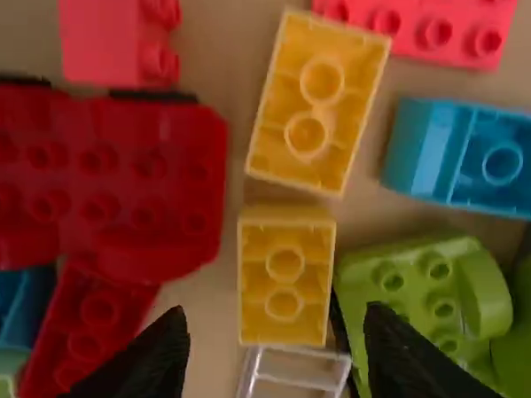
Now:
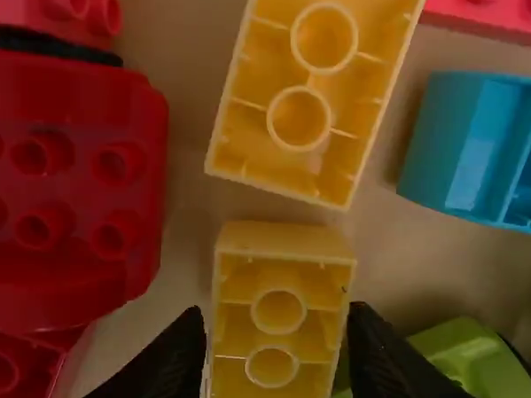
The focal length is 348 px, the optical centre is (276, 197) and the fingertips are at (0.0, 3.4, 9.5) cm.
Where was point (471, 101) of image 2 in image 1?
[426, 119]
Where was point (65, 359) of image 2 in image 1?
[151, 303]
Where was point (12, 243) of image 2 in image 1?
[126, 225]
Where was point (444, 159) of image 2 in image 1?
[410, 160]
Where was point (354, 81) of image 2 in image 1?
[342, 109]
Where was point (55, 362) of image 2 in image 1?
[143, 307]
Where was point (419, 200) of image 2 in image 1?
[394, 188]
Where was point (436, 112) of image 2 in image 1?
[404, 125]
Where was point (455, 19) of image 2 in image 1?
[415, 59]
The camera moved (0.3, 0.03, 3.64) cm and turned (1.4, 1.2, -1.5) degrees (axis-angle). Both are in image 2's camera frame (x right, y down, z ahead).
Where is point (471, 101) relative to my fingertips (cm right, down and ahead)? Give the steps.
Match in image 1: (426, 119)
Lens distortion: small
With the camera's turn undone = (426, 119) rotated by (-1.4, -1.2, 1.5) degrees = (419, 132)
Shift in x = 419 - 471 = -52 px
Pixels from centre = 419 - 276 = 143 px
Depth = (focal length * move right - pixels from centre * move ahead) / shift = (348 * 0.3 - 143 * 3.64) / (-52) = (104.4 - 520.52) / (-52) = -416.12 / (-52) = 8.0 cm
Right of the camera = (x - centre x) * depth / focal length = (471 - 276) * 8.0 / 348 = 4.5 cm
Down from the camera = (y - centre y) * depth / focal length = (101 - 197) * 8.0 / 348 = -2.2 cm
From the fingertips = (right, down, depth) - fingertips = (4.5, -2.2, 8.0) - (0.0, 3.4, 9.5) = (4.5, -5.6, -1.5) cm
Between the fingers? no
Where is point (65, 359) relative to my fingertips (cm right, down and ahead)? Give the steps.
Match in image 1: (151, 303)
Lens distortion: small
With the camera's turn undone = (151, 303) rotated by (-1.4, -1.2, 1.5) degrees = (139, 310)
Shift in x = 139 - 65 = 74 px
Pixels from centre = 139 - 276 = -137 px
Depth = (focal length * move right - pixels from centre * move ahead) / shift = (348 * 0.3 - (-137) * 3.64) / 74 = (104.4 - (-498.68)) / 74 = 603.08 / 74 = 8.1 cm
Right of the camera = (x - centre x) * depth / focal length = (65 - 276) * 8.1 / 348 = -4.9 cm
Down from the camera = (y - centre y) * depth / focal length = (359 - 197) * 8.1 / 348 = 3.8 cm
From the fingertips = (right, down, depth) - fingertips = (-4.9, 3.8, 8.1) - (0.0, 3.4, 9.5) = (-4.9, 0.4, -1.4) cm
Between the fingers? no
